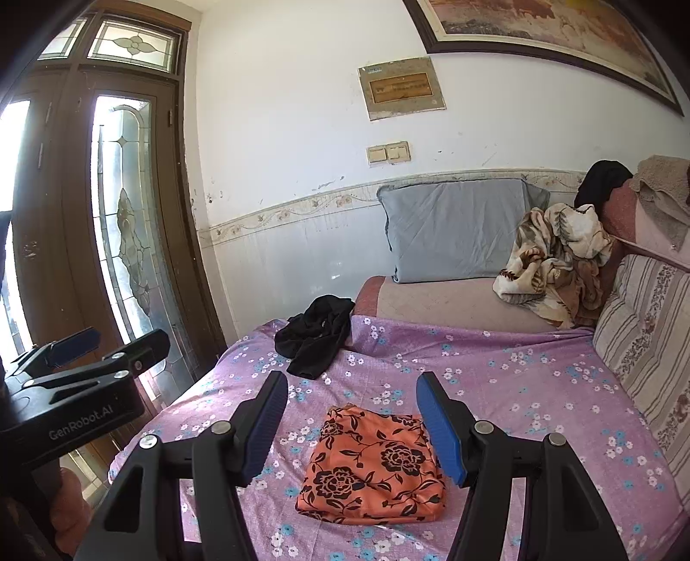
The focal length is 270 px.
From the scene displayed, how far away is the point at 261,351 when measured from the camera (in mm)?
979

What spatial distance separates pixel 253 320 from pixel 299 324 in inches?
20.39

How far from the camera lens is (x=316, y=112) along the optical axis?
95.0cm

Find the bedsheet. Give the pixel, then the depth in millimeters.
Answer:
[517, 388], 557 millimeters

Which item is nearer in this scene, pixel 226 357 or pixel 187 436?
pixel 187 436

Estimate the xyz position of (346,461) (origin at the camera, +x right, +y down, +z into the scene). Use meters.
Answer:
(-0.006, 0.274, 0.405)

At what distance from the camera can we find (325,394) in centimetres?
70.7

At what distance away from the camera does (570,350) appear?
23.85 inches

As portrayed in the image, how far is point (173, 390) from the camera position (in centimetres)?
102.1

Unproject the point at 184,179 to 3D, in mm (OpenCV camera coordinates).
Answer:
(-877, -663, 1096)

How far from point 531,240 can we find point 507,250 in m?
0.101

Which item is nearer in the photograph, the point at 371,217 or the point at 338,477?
the point at 338,477

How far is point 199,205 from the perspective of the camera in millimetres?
1213

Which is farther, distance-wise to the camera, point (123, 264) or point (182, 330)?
point (182, 330)

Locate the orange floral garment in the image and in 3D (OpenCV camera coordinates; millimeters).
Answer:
(372, 470), at (39, 280, 385)

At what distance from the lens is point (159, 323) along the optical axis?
1000 mm

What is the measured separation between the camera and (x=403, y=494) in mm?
327

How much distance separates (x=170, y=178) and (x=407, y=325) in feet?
4.382

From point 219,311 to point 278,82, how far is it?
1273mm
